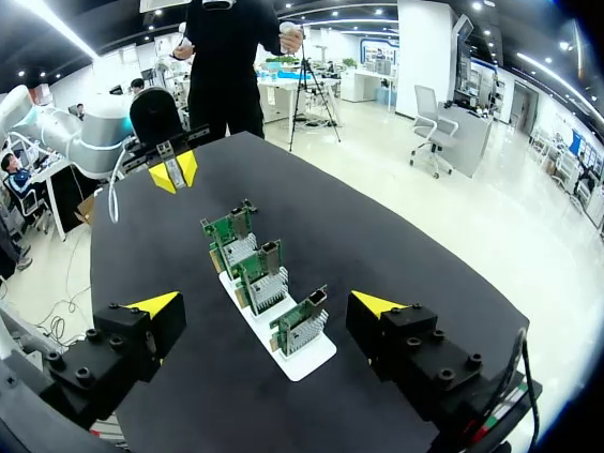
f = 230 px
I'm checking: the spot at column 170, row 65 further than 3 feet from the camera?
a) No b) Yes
b)
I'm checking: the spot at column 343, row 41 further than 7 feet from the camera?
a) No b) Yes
b)
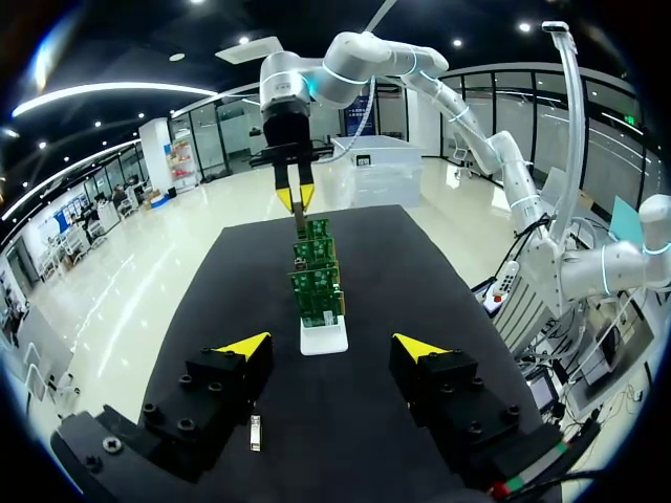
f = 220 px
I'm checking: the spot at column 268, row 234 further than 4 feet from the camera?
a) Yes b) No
b)
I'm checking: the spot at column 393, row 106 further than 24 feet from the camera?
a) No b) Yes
a)
